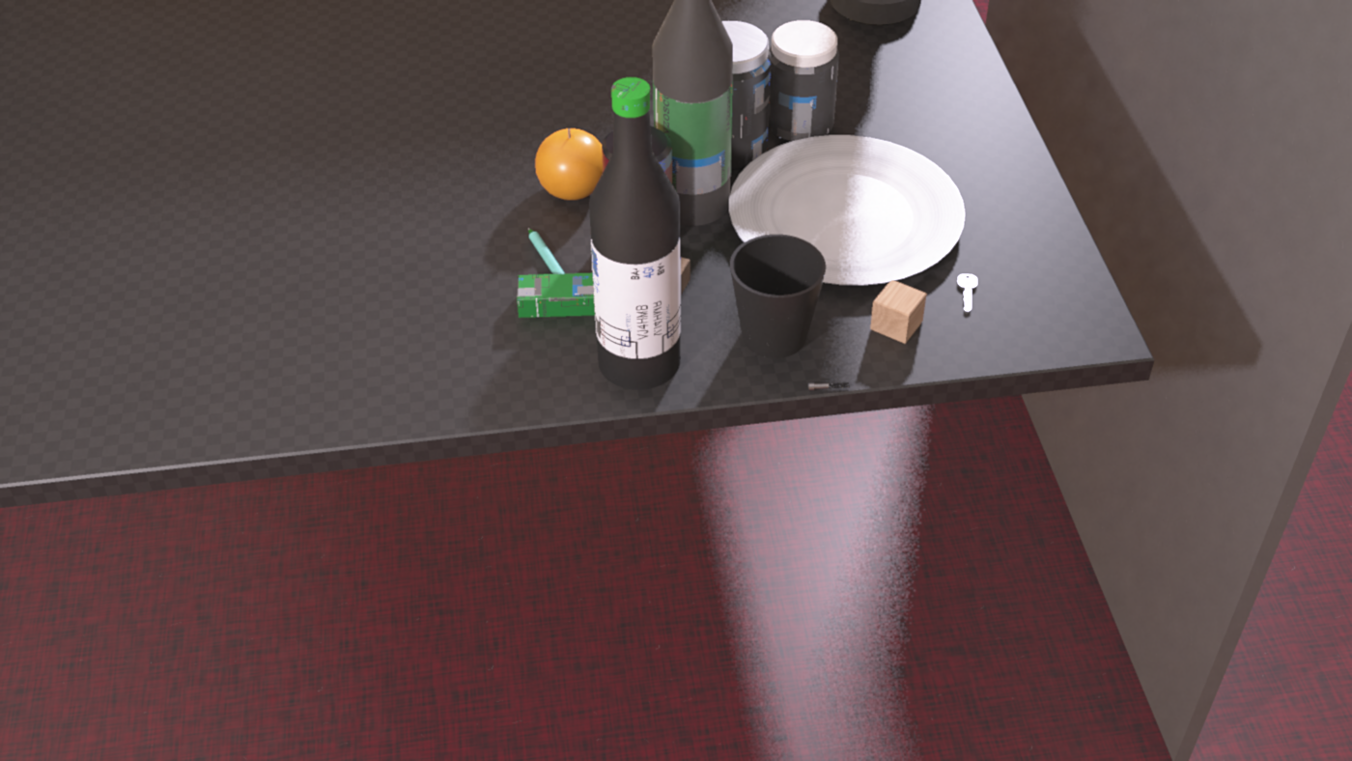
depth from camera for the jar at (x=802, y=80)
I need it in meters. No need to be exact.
Roughly 1.6 m.
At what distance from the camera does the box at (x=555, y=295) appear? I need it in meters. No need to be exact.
Roughly 1.5 m.
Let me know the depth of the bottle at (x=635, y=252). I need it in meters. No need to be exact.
Roughly 1.3 m.
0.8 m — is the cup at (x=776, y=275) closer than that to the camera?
No.
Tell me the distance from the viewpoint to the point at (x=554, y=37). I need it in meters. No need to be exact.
Roughly 1.8 m.
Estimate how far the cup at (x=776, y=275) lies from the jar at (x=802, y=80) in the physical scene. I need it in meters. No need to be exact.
Roughly 0.3 m.
